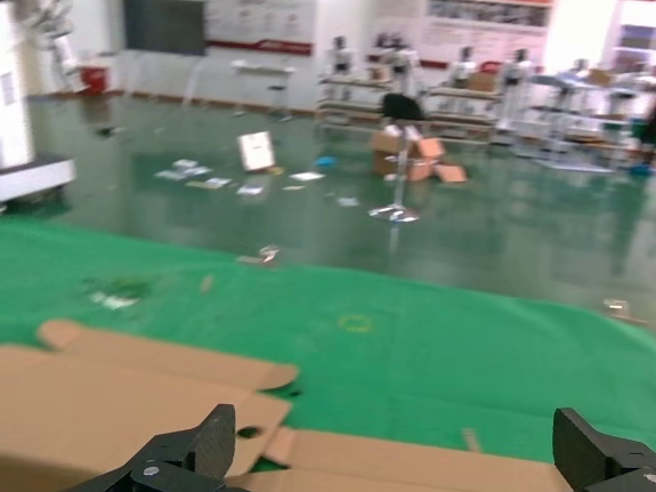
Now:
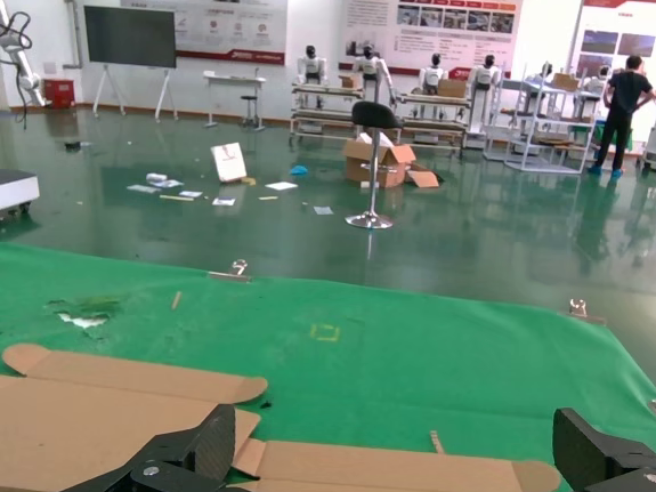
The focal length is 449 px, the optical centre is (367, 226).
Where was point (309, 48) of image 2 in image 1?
[338, 39]
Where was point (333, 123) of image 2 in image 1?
[359, 115]
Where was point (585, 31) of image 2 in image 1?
[622, 25]
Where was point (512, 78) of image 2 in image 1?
[544, 72]
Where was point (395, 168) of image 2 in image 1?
[421, 161]
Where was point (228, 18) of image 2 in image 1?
[259, 8]
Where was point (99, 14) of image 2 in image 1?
[134, 3]
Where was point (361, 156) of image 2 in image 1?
[388, 149]
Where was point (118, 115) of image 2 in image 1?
[149, 103]
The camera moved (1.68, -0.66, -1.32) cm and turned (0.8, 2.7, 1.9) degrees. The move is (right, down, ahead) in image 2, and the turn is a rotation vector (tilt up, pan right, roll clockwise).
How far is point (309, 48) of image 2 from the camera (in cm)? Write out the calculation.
In image 1: (338, 39)
Lens distortion: small
Corrected for the turn = (338, 39) rotated by (-0.8, -2.7, -1.9) degrees = (311, 47)
Shift in x = 311 - 309 = 2 px, too small to triangulate
Estimated depth ≈ 417.6 cm
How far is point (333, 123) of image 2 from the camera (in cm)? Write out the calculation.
In image 1: (359, 115)
Lens distortion: small
Corrected for the turn = (359, 115) rotated by (-0.8, -2.7, -1.9) degrees = (334, 122)
Shift in x = 334 - 333 = 1 px, too small to triangulate
Estimated depth ≈ 462.6 cm
